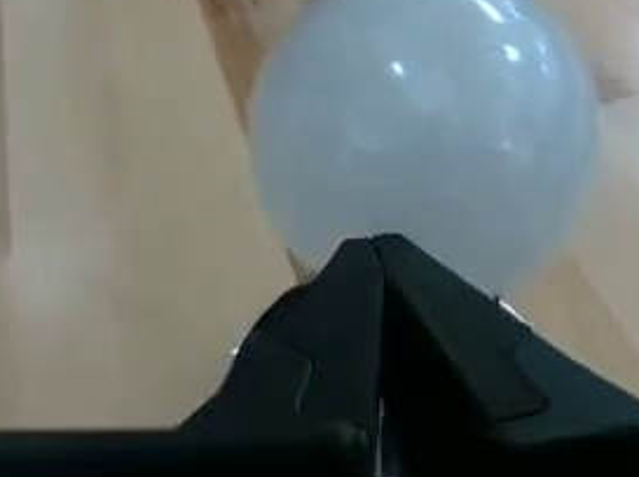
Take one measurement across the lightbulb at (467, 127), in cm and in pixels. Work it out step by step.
Actual size ≈ 6.4 cm
Edge pixels: (253, 94), (595, 147)
Apparent size = √((595 - 253)² + (147 - 94)²) = 346 px
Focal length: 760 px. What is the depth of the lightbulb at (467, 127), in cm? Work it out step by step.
Depth = focal length × actual size / apparent size = 760 × 6.4 / 346 = 14.1 cm
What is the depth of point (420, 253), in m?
0.10
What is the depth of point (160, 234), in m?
0.27
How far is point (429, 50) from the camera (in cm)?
13.2
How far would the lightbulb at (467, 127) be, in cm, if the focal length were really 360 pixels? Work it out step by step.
Depth = focal length × actual size / apparent size = 360 × 6.4 / 346 = 6.7 cm
